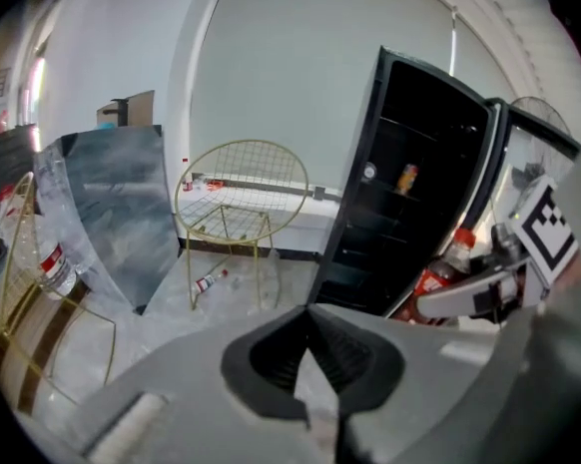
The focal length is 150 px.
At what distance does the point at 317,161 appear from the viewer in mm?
844

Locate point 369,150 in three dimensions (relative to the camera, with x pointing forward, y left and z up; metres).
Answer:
(0.340, -0.208, 0.218)

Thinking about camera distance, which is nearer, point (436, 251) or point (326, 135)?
point (436, 251)

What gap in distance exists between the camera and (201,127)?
738 mm

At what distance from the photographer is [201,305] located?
62.9 cm

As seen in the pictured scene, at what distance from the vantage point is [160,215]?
2.157ft

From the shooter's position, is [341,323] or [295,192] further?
[295,192]

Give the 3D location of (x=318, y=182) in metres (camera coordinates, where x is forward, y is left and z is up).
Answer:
(0.907, -0.177, 0.314)

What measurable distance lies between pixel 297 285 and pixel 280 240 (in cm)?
28.6

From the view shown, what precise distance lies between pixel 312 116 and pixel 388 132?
424mm

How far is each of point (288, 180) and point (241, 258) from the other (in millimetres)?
572

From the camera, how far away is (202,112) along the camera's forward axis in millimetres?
689

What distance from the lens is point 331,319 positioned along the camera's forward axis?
0.262 ft

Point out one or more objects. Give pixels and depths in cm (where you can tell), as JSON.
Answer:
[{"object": "floor", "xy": [226, 295], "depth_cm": 70.1}, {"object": "bottle", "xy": [446, 272]}, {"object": "gold wire chair", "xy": [243, 193]}, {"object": "black fridge", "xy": [414, 179], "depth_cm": 51.6}, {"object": "grey panel", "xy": [116, 209]}]

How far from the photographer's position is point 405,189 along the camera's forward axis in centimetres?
54.3

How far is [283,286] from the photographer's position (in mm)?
799

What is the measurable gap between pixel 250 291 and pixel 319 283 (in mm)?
392

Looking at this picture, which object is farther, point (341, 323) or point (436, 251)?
point (436, 251)
